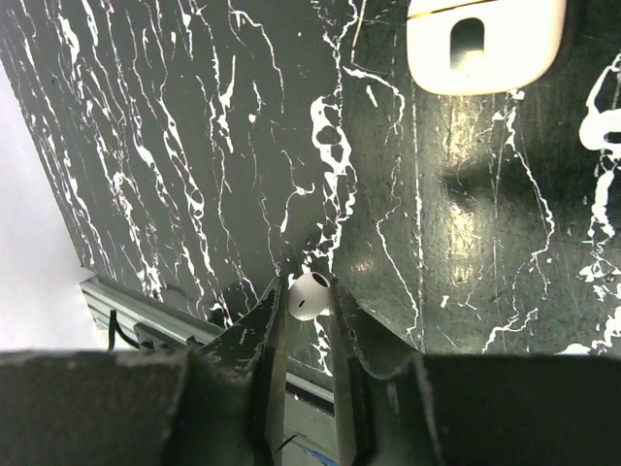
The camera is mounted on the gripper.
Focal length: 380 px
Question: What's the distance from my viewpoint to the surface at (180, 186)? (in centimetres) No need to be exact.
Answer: The depth is 33 centimetres.

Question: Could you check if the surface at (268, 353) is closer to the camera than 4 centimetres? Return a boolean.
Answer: False

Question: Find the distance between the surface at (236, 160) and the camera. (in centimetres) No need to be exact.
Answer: 27 centimetres from the camera.

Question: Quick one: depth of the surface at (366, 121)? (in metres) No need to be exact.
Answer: It's 0.20 metres away.

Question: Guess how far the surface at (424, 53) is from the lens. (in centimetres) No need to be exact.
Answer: It's roughly 15 centimetres from the lens.

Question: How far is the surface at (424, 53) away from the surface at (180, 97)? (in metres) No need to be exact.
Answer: Roughly 0.21 metres.

